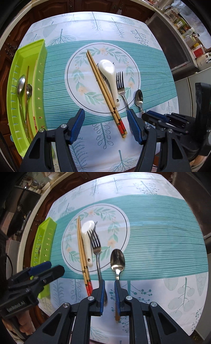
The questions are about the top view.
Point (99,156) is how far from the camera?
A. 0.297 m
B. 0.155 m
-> B. 0.155 m
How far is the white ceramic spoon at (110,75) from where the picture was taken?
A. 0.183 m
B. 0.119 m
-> A. 0.183 m
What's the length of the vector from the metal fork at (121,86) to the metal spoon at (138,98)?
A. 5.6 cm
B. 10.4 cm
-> A. 5.6 cm
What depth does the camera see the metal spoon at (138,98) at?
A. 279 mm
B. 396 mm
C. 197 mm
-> C. 197 mm
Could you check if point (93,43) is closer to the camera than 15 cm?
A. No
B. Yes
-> A. No
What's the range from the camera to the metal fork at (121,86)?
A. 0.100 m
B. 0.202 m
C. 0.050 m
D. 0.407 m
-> B. 0.202 m
